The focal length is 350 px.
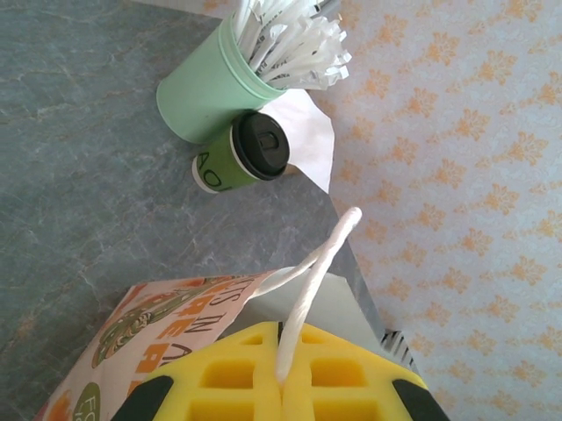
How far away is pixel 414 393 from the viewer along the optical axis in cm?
5.9

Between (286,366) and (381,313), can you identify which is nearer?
(286,366)

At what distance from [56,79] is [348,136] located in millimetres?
535

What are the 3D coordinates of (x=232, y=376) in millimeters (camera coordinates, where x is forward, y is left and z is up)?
(73, 9, -35)

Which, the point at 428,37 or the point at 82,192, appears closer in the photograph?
the point at 82,192

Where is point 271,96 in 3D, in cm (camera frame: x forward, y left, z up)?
(41.2, 0.6, 13.7)

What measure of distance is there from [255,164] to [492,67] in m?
0.451

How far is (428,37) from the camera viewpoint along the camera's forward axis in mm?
600

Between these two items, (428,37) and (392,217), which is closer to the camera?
(428,37)

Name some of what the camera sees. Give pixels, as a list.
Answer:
- white cord handle (319, 260)

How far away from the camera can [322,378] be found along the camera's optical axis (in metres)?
0.073

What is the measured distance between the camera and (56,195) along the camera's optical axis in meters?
0.339

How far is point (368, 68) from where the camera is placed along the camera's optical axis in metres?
0.672

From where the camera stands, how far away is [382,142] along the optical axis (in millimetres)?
700

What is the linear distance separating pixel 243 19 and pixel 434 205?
1.675 feet

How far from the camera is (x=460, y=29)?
0.572 meters

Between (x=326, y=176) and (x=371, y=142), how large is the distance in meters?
0.160

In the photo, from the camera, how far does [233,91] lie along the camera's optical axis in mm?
398
